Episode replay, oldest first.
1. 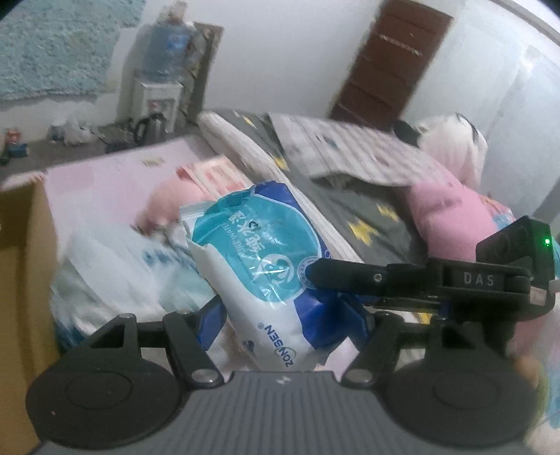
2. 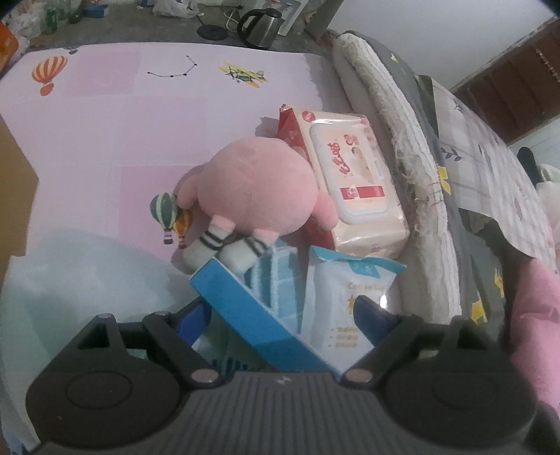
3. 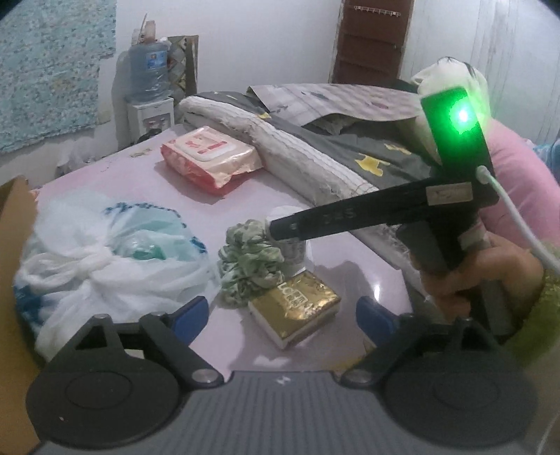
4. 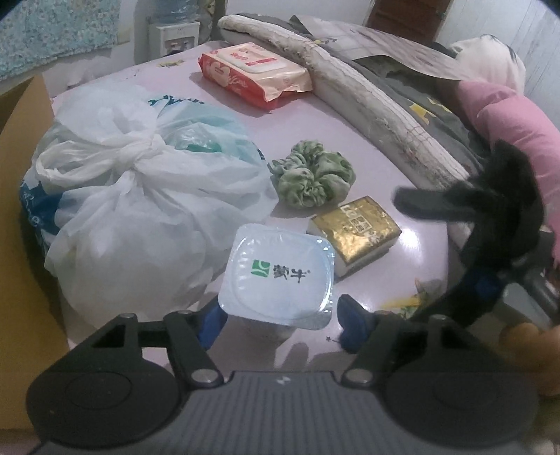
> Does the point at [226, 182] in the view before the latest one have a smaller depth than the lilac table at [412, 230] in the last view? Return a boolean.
False
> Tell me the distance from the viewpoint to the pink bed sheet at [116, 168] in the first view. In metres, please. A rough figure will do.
0.5 meters.
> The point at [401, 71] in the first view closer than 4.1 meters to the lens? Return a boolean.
True
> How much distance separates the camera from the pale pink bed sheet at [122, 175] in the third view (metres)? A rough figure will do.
0.4 meters.
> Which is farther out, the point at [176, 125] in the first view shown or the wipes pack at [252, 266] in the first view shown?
The point at [176, 125] in the first view shown.
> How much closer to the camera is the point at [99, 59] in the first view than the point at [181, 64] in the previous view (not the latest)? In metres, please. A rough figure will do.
0.4 meters.
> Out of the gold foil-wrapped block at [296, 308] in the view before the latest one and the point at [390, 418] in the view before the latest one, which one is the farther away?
The gold foil-wrapped block at [296, 308] in the view before the latest one.
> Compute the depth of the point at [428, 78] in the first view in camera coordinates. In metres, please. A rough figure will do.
1.9 meters.
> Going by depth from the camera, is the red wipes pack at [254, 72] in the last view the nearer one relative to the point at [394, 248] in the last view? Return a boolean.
False
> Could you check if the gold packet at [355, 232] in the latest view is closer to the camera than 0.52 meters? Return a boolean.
True
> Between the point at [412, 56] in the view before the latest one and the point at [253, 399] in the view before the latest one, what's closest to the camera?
The point at [253, 399] in the view before the latest one.
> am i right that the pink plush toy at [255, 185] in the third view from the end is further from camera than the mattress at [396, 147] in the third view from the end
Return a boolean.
False
